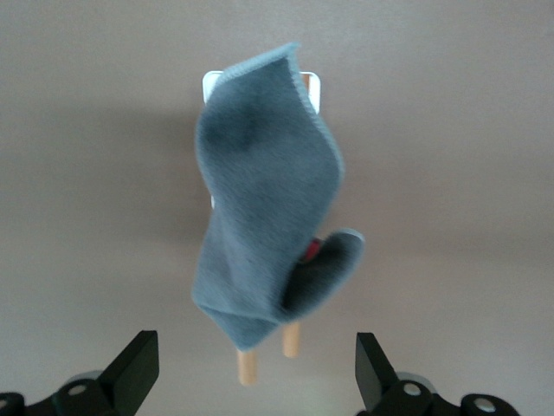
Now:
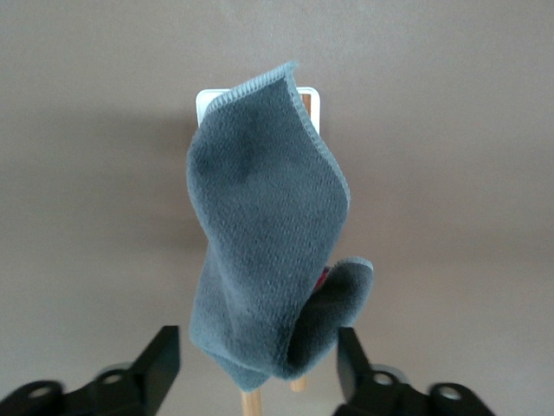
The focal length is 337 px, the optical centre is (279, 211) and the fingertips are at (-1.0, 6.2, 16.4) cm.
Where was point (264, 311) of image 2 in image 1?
[263, 260]
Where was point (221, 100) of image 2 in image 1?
[228, 74]
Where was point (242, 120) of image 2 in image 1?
[247, 93]
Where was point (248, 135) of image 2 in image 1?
[252, 107]
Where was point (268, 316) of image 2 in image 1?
[266, 265]
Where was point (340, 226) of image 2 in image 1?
[332, 193]
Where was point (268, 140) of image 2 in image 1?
[270, 113]
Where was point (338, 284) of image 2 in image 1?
[329, 250]
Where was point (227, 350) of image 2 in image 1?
[227, 301]
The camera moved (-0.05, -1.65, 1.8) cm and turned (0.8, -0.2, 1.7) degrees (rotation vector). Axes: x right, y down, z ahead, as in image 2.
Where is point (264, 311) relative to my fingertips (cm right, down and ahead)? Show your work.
Same point in image 1: (263, 260)
Lens distortion: small
Without the rotation = (263, 260) rotated by (-0.8, 0.2, -1.7) degrees = (266, 265)
Disparity in y = 265 - 311 = -46 px
Pixels from centre = 265 - 211 = 54 px
Depth = (focal length × move down - pixels from centre × move ahead) / disparity = (337 × (-1.65) - 54 × 1.8) / (-46) = (-556.05 - 97.2) / (-46) = -653.25 / (-46) = 14.2 cm
Right of the camera = (x - centre x) × depth / focal length = (264 - 279) × 14.2 / 337 = -0.6 cm
Down from the camera = (y - centre y) × depth / focal length = (311 - 211) × 14.2 / 337 = 4.2 cm
Offset = (right, down, depth) - fingertips = (-0.6, 4.2, 14.2) - (-1.0, 6.2, 16.4) = (0.4, -2.0, -2.2) cm
Is that point where the fingertips would close? no
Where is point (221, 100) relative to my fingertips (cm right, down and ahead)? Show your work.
Same point in image 1: (228, 74)
Lens distortion: small
Without the rotation = (228, 74) rotated by (-0.8, 0.2, -1.7) degrees = (226, 81)
Disparity in y = 81 - 100 = -19 px
Pixels from centre = 81 - 211 = -130 px
Depth = (focal length × move down - pixels from centre × move ahead) / disparity = (337 × (-1.65) - (-130) × 1.8) / (-19) = (-556.05 - (-234)) / (-19) = -322.05 / (-19) = 16.9 cm
Right of the camera = (x - centre x) × depth / focal length = (221 - 279) × 16.9 / 337 = -2.9 cm
Down from the camera = (y - centre y) × depth / focal length = (100 - 211) × 16.9 / 337 = -5.6 cm
Offset = (right, down, depth) - fingertips = (-2.9, -5.6, 16.9) - (-1.0, 6.2, 16.4) = (-1.9, -11.8, 0.5) cm
Is that point where the fingertips would close? no
